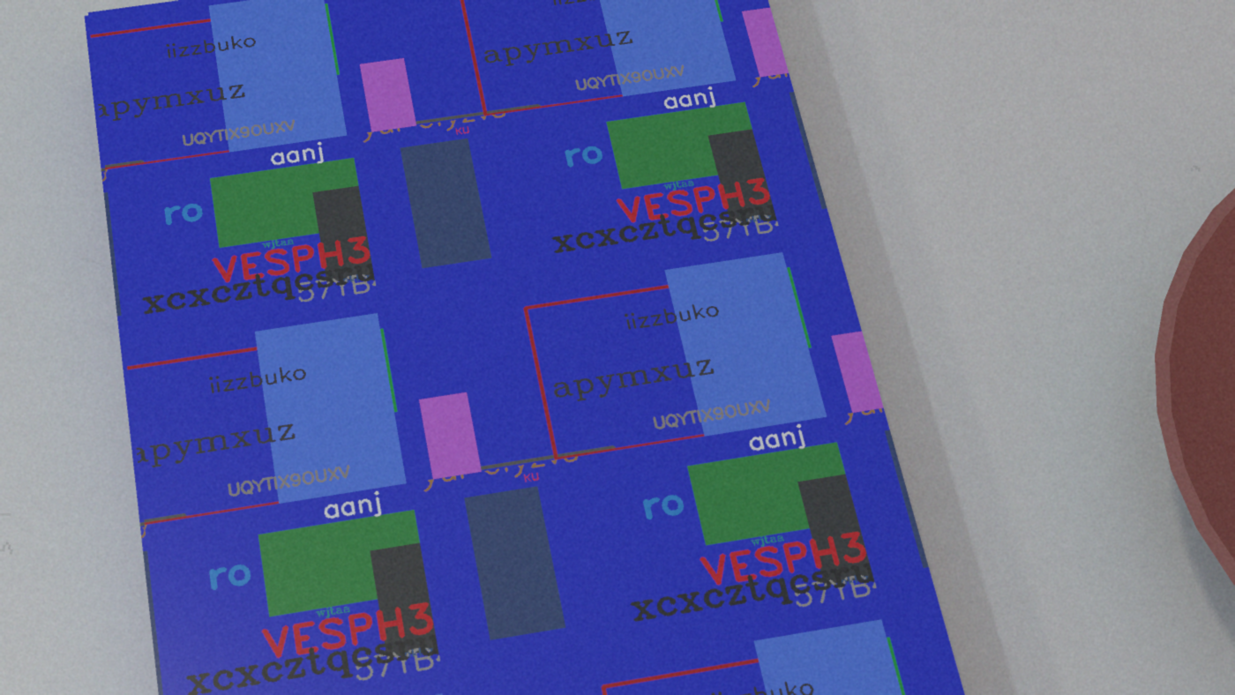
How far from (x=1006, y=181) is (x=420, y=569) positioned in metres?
0.166

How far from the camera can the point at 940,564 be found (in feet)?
1.702

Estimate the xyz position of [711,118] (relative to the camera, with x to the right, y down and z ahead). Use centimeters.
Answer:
(2.1, -5.0, 55.4)

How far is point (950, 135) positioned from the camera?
57.4cm

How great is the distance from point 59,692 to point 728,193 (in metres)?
0.174

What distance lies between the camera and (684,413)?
51.6 cm

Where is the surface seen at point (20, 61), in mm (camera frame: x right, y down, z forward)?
(-136, -65, 578)

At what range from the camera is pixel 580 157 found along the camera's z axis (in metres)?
0.548

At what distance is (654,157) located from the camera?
549 millimetres

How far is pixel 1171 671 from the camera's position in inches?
20.00

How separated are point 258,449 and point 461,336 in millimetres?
48

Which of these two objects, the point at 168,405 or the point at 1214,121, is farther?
the point at 1214,121

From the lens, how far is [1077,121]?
0.577 metres

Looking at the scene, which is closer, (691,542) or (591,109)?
(691,542)

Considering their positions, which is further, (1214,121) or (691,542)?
(1214,121)

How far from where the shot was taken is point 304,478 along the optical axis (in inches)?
19.93

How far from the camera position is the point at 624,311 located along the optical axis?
528 millimetres

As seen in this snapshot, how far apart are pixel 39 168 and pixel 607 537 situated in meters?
0.161

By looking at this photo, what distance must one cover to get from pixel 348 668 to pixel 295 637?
0.48 inches

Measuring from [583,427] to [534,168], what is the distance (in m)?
0.065

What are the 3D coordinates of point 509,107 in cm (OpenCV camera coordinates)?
(-2.4, -5.3, 55.4)
